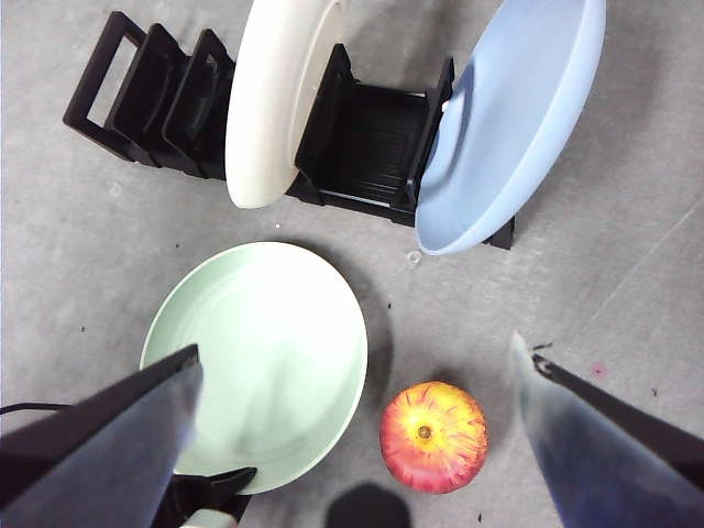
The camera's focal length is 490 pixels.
the apple width estimate: 6.8 centimeters.
closer: the apple or the green plate: The apple.
3D dist the green plate at (272, 318) to the apple at (433, 437): 17.7 centimeters.
